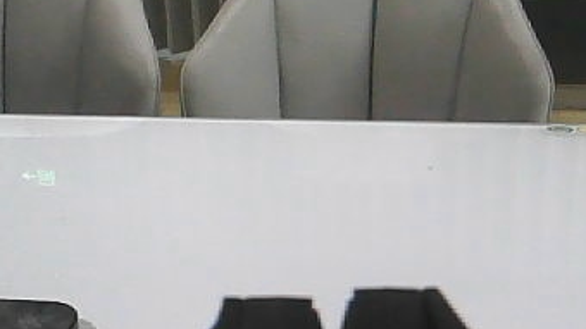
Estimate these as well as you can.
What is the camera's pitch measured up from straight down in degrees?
69°
